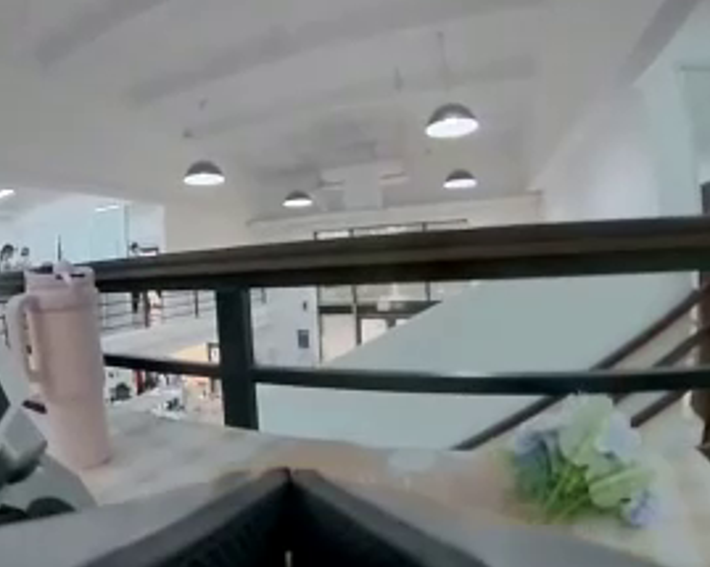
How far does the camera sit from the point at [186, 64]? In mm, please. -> Its depth is about 4244mm.
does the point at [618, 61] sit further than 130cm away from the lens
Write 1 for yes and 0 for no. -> 1
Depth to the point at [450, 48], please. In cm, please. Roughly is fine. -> I'd estimate 443cm.
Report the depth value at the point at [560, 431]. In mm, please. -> It's about 348mm away.
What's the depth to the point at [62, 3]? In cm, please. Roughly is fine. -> Depth: 273cm.
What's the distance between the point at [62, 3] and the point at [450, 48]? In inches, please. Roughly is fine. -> The distance is about 171in.
